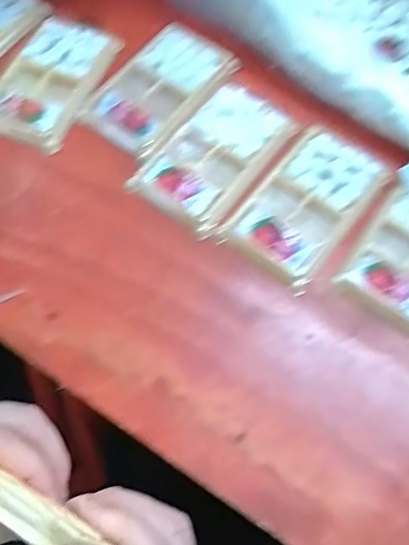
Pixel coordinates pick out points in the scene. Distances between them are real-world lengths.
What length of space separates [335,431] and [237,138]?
23.9 centimetres

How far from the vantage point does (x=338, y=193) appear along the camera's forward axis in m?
0.429

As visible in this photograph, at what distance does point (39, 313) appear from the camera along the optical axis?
0.378 m

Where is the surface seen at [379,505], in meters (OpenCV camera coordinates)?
(0.110, 0.147, 0.342)

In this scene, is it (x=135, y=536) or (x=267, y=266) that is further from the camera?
(x=267, y=266)

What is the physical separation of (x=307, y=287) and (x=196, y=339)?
0.300 ft

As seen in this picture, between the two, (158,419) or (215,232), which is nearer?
(158,419)

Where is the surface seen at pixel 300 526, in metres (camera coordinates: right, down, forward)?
(0.059, 0.157, 0.333)

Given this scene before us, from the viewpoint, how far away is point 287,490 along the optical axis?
1.118 feet

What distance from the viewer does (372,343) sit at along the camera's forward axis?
390 mm

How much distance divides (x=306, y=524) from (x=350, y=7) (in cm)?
44.7

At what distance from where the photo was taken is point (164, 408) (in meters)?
0.357

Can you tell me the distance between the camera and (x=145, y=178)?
16.77 inches

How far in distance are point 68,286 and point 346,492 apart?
0.234 meters

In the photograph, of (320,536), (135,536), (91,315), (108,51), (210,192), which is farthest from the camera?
(108,51)

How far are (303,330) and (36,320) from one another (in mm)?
192

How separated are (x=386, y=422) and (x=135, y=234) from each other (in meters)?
0.224

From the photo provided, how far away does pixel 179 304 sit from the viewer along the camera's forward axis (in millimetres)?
389

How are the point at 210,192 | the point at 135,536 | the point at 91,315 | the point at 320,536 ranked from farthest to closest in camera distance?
the point at 210,192, the point at 91,315, the point at 320,536, the point at 135,536

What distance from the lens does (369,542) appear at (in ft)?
1.092

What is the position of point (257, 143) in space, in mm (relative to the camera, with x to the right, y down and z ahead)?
(44, -108, 442)

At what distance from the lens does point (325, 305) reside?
0.395 meters
